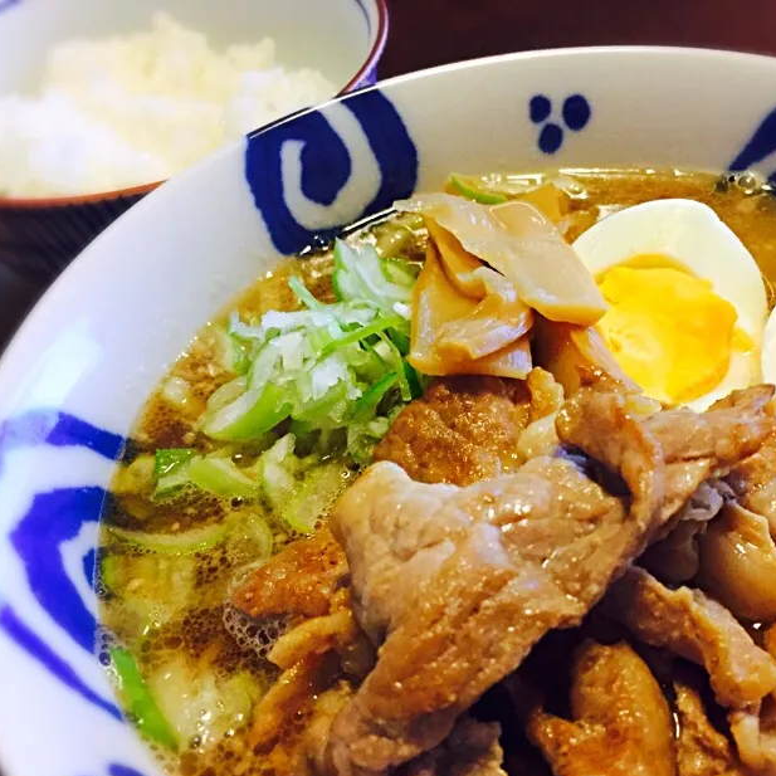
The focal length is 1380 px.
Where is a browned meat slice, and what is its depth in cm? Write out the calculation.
Position in the image: (501, 566)
Edge pixels: (323, 762), (769, 393)
Span in the image = sqrt((769 - 323)^2 + (762 - 393)^2) = 579 px
Real span: about 8.8 cm
Distance from the camera = focal length * real span / span in the image = 1380 * 8.8 / 579 = 21.0 cm
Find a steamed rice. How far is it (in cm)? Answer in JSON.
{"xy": [121, 112], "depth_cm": 33.4}
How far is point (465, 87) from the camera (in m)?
0.301
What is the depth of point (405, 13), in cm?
38.9
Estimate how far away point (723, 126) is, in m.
0.306
